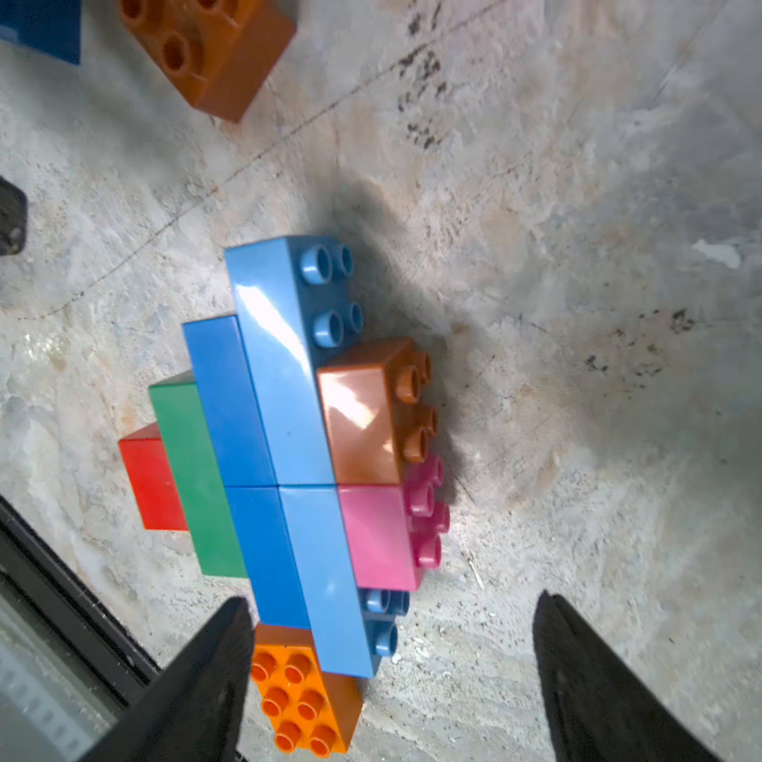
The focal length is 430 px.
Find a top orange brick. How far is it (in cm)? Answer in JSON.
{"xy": [214, 43], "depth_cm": 11.1}
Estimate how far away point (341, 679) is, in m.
0.170
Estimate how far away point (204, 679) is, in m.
0.073
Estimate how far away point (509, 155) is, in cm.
11.5
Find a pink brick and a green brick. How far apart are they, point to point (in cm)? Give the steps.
Pink brick: pixel (395, 519), depth: about 11.6 cm
Green brick: pixel (176, 395), depth: about 12.8 cm
Offset in the image plane: about 7.2 cm
Depth offset = 12.8 - 11.6 = 1.2 cm
Distance = sqrt(offset in the image plane^2 + depth offset^2) = sqrt(7.2^2 + 1.2^2) = 7.3 cm
